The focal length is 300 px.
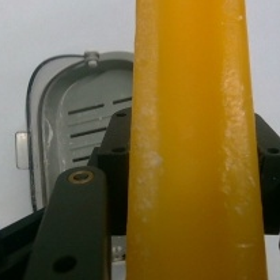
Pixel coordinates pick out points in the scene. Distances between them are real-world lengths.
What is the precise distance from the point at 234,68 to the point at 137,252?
5.3cm

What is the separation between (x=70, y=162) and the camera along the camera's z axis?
194mm

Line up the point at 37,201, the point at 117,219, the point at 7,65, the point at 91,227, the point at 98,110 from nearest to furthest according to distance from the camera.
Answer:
the point at 91,227
the point at 117,219
the point at 37,201
the point at 98,110
the point at 7,65

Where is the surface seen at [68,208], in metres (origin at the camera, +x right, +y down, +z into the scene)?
(-0.016, 0.016, 0.068)

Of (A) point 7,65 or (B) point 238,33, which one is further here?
(A) point 7,65

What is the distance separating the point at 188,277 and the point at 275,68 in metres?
0.232

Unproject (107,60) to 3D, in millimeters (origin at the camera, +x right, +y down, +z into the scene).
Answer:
(-20, -51, 192)

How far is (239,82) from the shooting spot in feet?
0.253

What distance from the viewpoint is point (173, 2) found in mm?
82

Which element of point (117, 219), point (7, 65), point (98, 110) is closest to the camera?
point (117, 219)

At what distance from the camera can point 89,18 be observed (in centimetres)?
25.4

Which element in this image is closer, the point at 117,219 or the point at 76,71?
the point at 117,219

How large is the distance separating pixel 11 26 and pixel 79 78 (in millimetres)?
93

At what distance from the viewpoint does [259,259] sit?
0.066 metres

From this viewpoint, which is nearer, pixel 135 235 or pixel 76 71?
pixel 135 235

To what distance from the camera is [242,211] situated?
6.9 cm

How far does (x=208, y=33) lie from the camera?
80mm

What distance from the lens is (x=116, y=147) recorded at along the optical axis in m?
0.087

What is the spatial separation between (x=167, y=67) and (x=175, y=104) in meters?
0.011

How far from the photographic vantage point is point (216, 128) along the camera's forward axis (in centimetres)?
7.4

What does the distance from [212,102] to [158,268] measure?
0.043 meters

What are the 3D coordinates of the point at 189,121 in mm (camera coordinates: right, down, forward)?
(13, -5, 75)

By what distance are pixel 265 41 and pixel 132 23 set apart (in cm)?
12.0
